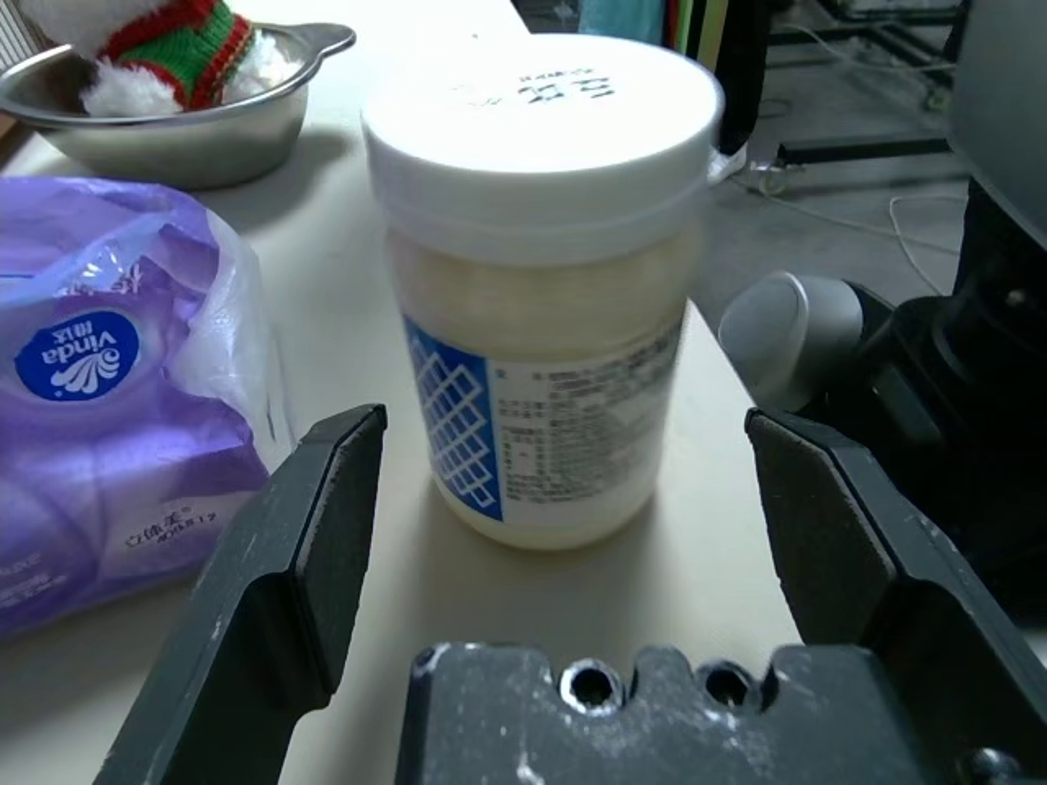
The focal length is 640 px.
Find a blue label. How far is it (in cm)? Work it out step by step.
Location: (74, 360)
Edge pixels: (65, 322), (95, 398)
Span in pixels = √((95 - 65)² + (398 - 322)²) = 82 px
Physical span ≈ 1.6 cm
Distance = focal length · physical span / span in pixels = 640 · 1.6 / 82 = 12.5 cm
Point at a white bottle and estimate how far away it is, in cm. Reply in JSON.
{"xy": [540, 162], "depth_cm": 8.5}
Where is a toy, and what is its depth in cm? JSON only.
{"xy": [172, 56], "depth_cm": 26.3}
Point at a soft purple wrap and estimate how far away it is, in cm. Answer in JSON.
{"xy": [128, 465], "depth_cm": 11.9}
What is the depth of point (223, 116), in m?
0.255
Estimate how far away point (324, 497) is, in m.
0.078
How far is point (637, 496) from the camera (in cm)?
14.3
